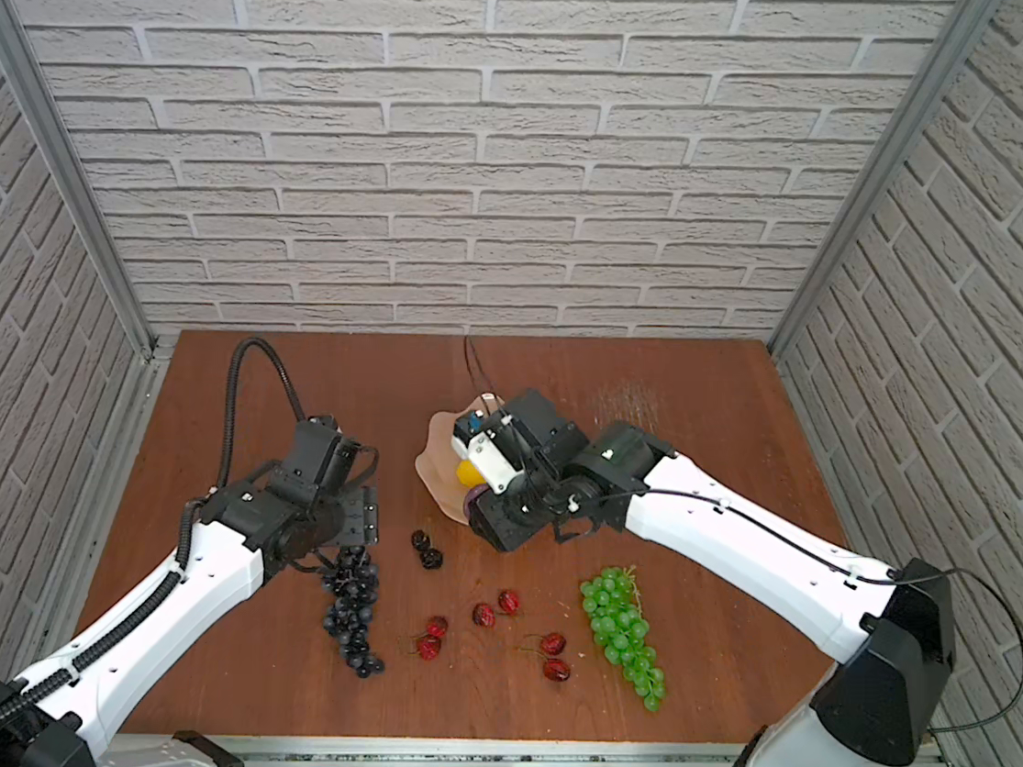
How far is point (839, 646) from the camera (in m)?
0.467
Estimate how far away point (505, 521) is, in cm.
70.2
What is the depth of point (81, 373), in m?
1.058
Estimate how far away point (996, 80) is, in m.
0.808
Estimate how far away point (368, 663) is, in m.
0.842
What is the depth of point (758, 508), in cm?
51.0
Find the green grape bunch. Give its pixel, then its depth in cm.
(613, 599), 88.4 cm
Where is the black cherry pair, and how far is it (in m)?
(431, 558), 0.944 m
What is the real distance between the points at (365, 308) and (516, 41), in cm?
51.8
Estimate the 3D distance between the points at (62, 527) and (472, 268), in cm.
78.3
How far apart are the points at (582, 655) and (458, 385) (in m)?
0.504
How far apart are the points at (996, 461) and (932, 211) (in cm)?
35.4
